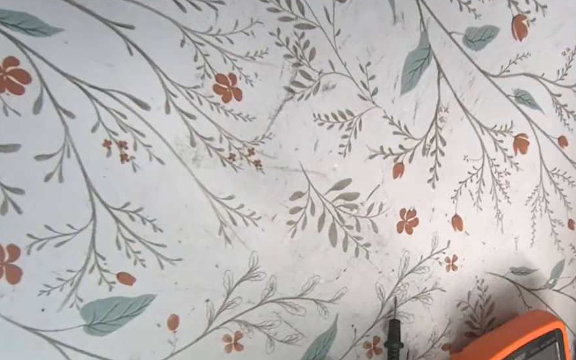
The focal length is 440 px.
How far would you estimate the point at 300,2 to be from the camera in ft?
0.84

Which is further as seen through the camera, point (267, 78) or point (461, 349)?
point (461, 349)

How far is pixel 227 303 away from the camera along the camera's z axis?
248mm

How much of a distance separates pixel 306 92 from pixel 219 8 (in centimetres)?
5.6

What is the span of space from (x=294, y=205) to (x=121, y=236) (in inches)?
3.42

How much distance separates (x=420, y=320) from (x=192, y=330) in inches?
5.61

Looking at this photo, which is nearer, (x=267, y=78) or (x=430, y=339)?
(x=267, y=78)

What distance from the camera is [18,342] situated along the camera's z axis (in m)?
0.23

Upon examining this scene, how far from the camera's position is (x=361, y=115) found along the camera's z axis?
266 millimetres

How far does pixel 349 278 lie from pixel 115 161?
13.6cm

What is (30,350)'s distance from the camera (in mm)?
228

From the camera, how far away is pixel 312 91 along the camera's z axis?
0.26m

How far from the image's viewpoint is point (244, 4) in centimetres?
25.0

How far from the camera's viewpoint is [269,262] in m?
0.25

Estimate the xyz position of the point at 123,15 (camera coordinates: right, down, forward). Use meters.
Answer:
(-0.072, -0.069, 0.237)

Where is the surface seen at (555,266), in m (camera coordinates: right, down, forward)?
(0.208, 0.062, 0.307)

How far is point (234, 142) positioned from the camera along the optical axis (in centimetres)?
24.9

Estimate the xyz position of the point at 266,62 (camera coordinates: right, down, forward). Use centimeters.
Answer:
(-0.8, -5.7, 25.3)

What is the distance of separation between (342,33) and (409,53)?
0.04 meters

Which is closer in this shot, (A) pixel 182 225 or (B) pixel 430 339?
(A) pixel 182 225

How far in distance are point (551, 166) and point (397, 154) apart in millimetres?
132
